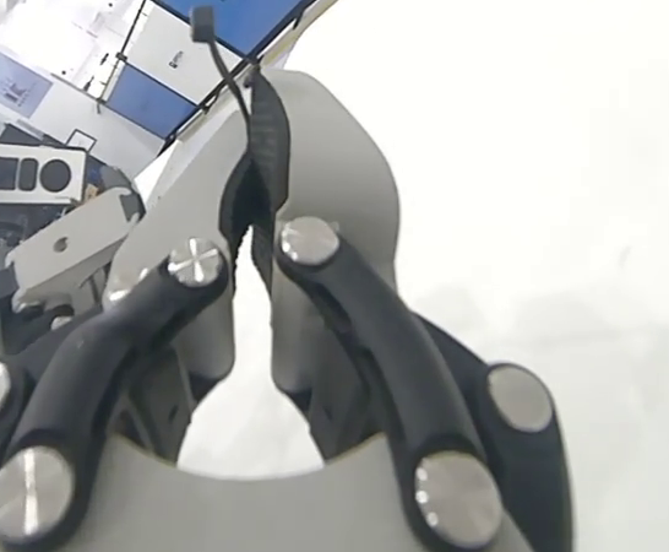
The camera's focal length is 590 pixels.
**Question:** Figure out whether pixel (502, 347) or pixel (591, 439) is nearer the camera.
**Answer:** pixel (591, 439)

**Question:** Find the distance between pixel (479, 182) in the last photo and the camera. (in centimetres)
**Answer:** 28.1 centimeters

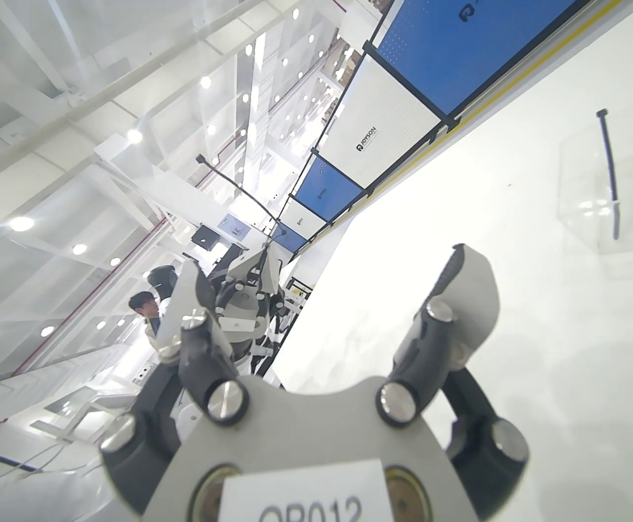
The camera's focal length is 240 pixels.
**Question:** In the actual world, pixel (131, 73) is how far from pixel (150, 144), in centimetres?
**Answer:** 144.7 centimeters

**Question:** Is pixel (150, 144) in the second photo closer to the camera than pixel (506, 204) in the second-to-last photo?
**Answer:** no

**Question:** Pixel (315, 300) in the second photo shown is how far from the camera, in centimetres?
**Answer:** 64.2 centimeters

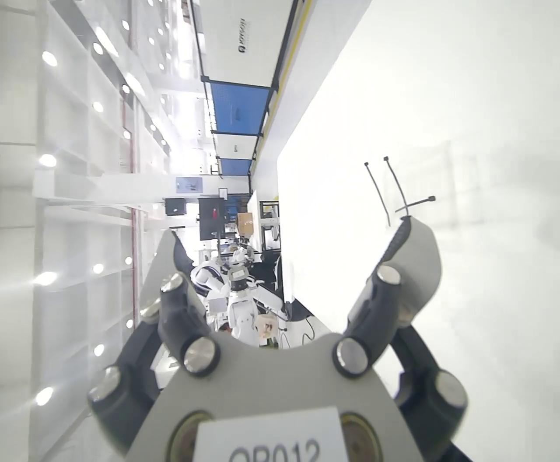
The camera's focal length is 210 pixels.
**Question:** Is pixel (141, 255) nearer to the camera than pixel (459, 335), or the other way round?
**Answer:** pixel (459, 335)

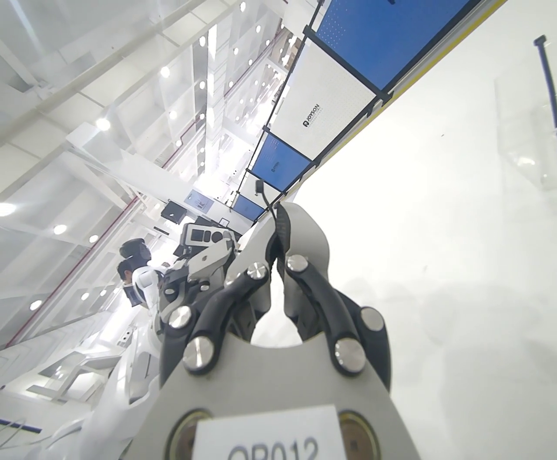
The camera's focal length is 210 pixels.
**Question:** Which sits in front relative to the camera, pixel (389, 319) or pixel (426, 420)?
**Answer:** pixel (426, 420)

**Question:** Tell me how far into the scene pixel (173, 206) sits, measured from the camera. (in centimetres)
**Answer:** 554.6 centimeters

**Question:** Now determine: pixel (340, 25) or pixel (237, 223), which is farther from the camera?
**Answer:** pixel (237, 223)

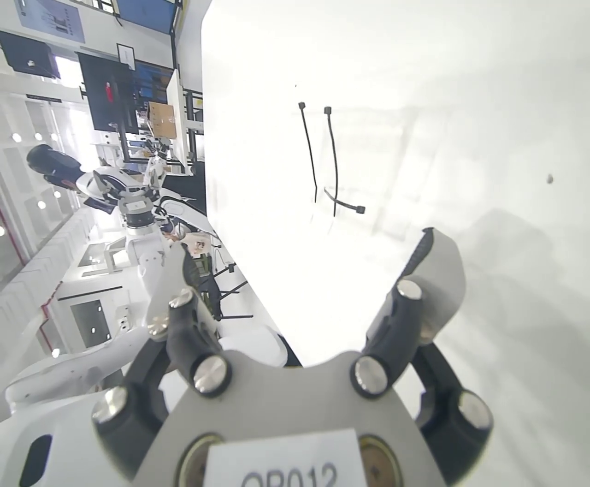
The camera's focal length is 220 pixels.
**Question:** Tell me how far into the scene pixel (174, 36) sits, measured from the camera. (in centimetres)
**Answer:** 392.6 centimeters

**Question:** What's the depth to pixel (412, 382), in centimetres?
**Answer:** 15.2 centimeters

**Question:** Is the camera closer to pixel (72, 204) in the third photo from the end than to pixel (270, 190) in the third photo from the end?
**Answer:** no

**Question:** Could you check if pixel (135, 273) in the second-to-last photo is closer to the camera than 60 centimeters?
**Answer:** no

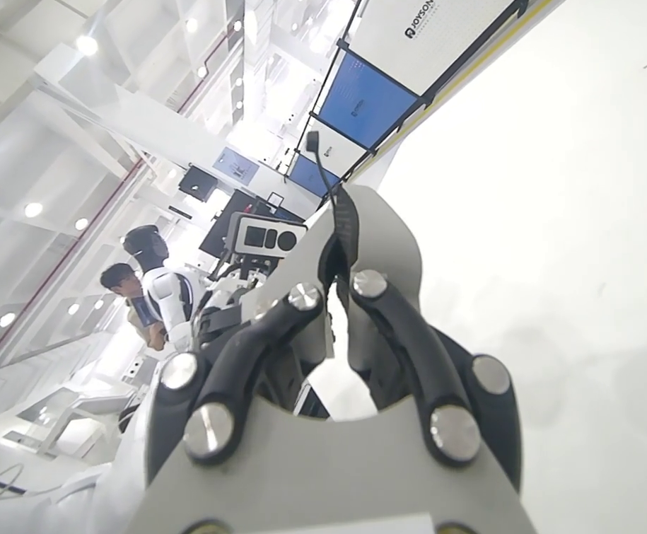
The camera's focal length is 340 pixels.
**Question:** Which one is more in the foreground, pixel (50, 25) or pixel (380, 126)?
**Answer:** pixel (380, 126)

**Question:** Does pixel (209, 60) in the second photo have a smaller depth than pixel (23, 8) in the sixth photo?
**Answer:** no

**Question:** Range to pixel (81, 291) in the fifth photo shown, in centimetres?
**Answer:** 460.0 centimeters

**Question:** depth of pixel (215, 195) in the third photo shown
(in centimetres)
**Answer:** 560.8 centimeters

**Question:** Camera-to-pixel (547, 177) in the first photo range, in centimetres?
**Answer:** 24.4 centimeters

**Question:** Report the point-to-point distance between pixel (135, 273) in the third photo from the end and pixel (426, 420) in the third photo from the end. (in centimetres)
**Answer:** 182.8 centimeters

